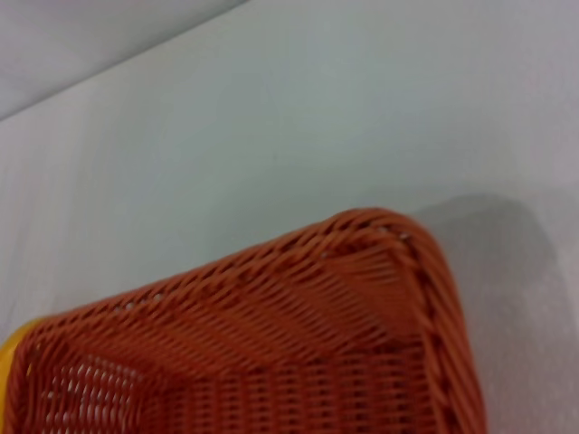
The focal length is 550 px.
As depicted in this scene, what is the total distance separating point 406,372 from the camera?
0.862 feet

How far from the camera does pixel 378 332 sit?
0.27 metres

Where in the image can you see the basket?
(317, 298)

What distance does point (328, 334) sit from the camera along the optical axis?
28.0 centimetres

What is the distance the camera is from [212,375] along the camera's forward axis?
0.33 m
